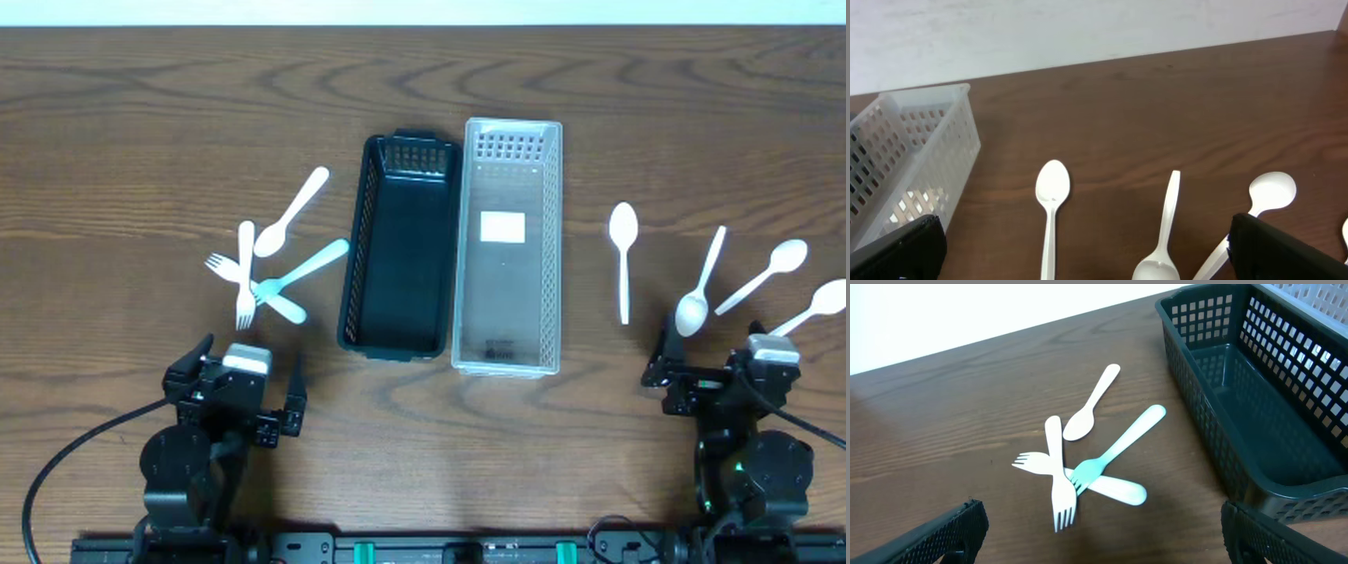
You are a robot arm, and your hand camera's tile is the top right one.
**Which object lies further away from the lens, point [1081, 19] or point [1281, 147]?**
point [1081, 19]

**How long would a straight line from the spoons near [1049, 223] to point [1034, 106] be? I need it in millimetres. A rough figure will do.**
about 243 millimeters

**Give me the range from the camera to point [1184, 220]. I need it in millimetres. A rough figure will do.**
about 299 millimeters

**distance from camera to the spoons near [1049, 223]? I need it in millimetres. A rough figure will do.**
about 307 millimeters

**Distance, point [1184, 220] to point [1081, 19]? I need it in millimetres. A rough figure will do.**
about 403 millimeters

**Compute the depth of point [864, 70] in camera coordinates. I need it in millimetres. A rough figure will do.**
about 554 millimeters

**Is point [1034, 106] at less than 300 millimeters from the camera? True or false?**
false

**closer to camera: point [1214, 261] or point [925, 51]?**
point [1214, 261]

